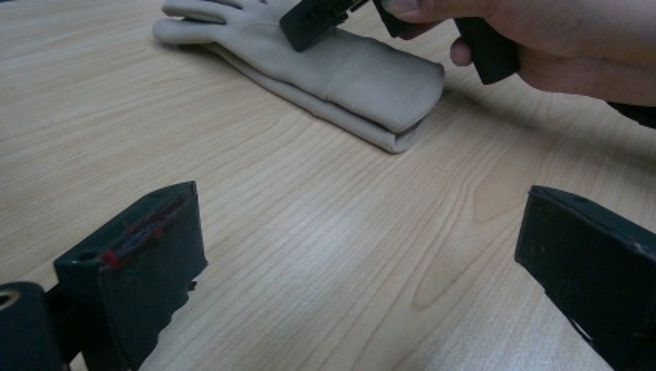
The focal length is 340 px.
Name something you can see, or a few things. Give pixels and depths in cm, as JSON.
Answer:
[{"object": "beige glove", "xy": [341, 73], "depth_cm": 21.9}]

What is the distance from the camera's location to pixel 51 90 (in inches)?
8.86

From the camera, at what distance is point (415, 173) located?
18.7 cm

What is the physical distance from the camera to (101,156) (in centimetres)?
18.0

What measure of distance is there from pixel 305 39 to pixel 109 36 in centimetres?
19.5

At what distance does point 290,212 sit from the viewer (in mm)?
161

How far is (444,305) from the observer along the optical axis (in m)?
0.132

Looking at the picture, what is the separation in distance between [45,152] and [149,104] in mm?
64

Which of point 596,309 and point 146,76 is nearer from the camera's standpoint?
point 596,309

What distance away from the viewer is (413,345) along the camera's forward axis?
12.0 centimetres

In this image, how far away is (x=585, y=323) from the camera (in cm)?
7.0

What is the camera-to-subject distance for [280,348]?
0.116 metres

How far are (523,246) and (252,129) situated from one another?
163 millimetres

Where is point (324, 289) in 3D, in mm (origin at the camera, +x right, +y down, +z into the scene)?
(-2, 41, 133)

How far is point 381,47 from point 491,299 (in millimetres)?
173

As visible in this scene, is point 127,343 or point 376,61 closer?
point 127,343

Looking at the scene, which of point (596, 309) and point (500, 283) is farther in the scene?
point (500, 283)

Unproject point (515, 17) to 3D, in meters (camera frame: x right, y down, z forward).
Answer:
(0.096, -0.086, 0.171)
